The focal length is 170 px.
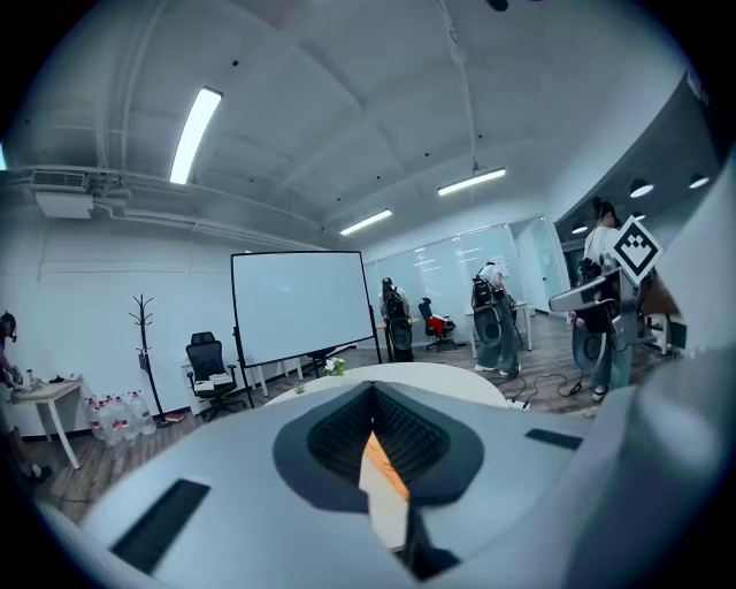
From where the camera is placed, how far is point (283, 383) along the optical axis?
277.3 cm

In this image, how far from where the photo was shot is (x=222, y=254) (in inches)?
98.31

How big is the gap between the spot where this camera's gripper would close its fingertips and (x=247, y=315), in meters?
1.411

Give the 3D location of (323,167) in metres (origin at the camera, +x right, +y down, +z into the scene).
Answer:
(-0.800, -2.315, 2.607)

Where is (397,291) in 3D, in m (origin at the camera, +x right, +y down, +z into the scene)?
(0.453, -0.090, 2.719)

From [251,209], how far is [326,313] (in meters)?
3.091

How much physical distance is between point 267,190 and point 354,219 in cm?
223.4

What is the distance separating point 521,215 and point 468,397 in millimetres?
4120

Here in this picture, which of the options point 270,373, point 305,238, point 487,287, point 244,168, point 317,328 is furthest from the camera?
point 305,238

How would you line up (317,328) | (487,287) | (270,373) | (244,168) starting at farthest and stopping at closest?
(270,373), (244,168), (487,287), (317,328)

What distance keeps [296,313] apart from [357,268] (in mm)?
728

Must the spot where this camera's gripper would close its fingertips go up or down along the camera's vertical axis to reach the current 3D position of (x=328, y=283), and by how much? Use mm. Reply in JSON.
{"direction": "up", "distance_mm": 178}

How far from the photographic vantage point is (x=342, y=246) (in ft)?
16.465

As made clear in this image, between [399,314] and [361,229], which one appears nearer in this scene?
[399,314]

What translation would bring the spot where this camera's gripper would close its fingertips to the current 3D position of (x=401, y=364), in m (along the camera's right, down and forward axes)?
(0.194, 0.353, 0.895)

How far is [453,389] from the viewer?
581mm

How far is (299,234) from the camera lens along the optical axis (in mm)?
3902

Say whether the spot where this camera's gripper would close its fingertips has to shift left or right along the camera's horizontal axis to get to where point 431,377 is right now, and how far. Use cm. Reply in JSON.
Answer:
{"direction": "right", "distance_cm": 28.3}

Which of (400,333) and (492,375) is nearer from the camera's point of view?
(492,375)

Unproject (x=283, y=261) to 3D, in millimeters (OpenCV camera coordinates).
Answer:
(-716, -300, 1354)

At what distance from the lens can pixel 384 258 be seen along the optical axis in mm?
4350

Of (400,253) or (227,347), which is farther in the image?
(400,253)

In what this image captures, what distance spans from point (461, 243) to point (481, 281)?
2.032 m

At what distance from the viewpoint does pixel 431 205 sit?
3.661m

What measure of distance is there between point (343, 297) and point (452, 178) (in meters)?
3.554

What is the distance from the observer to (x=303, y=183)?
9.437 feet

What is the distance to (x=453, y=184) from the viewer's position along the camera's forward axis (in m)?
2.375
